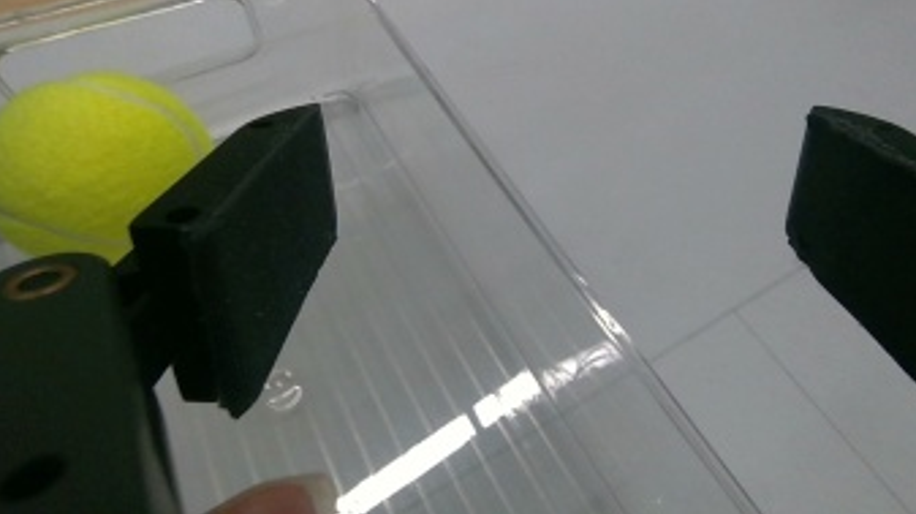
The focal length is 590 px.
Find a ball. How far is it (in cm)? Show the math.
Pixel: (77, 161)
Edges: (12, 242), (145, 80)
Span in the image = √((145 − 12)² + (242 − 80)²) = 210 px
Real span ≈ 6.1 cm
Depth = focal length × real span ÷ span in the image = 590 × 6.1 ÷ 210 = 17.1 cm
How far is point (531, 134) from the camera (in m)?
0.274
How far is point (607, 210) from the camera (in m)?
0.249
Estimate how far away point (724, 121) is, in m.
0.290
